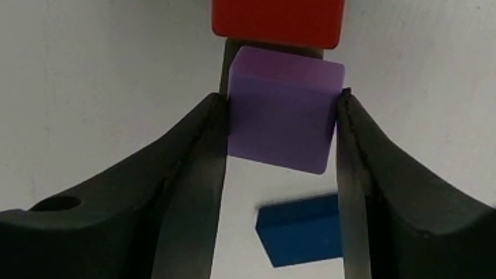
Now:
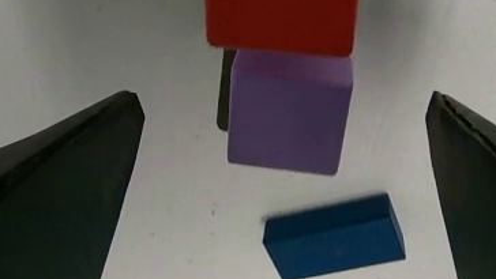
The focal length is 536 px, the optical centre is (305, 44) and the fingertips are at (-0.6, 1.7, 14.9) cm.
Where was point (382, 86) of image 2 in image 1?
[375, 84]
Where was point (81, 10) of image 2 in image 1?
[97, 1]
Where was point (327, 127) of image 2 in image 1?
[315, 127]
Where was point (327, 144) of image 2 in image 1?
[315, 144]
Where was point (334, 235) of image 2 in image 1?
[323, 224]
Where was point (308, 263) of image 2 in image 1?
[297, 250]
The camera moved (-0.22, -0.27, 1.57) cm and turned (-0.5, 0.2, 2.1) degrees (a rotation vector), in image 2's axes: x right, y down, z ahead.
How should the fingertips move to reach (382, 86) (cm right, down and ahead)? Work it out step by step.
Match in image 1: (375, 84)
Lens distortion: small
Corrected for the turn = (375, 84) rotated by (0.5, -0.2, -2.1) degrees = (374, 77)
Disparity in y = 77 - 86 = -9 px, too small to triangulate
Estimated depth ≈ 21.5 cm
Right of the camera = (x - centre x) · depth / focal length = (382 - 305) · 21.5 / 536 = 3.1 cm
Down from the camera = (y - centre y) · depth / focal length = (86 - 44) · 21.5 / 536 = 1.7 cm
Offset = (right, down, depth) - fingertips = (3.1, 1.7, 21.5) - (-0.6, 1.7, 14.9) = (3.7, 0.0, 6.6) cm
Between the fingers? no
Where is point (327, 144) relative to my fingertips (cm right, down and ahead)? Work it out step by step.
Match in image 1: (315, 144)
Lens distortion: small
Corrected for the turn = (315, 144) rotated by (0.5, -0.2, -2.1) degrees = (317, 139)
Disparity in x = 317 - 327 = -10 px
Pixels from centre = 317 - 305 = 12 px
Depth = (focal length · move right - pixels from centre · move ahead) / disparity = (536 · (-0.22) - 12 · 1.57) / (-10) = (-117.92 - 18.84) / (-10) = -136.76 / (-10) = 13.7 cm
Right of the camera = (x - centre x) · depth / focal length = (327 - 305) · 13.7 / 536 = 0.6 cm
Down from the camera = (y - centre y) · depth / focal length = (144 - 44) · 13.7 / 536 = 2.6 cm
Offset = (right, down, depth) - fingertips = (0.6, 2.6, 13.7) - (-0.6, 1.7, 14.9) = (1.2, 0.9, -1.2) cm
Between the fingers? yes
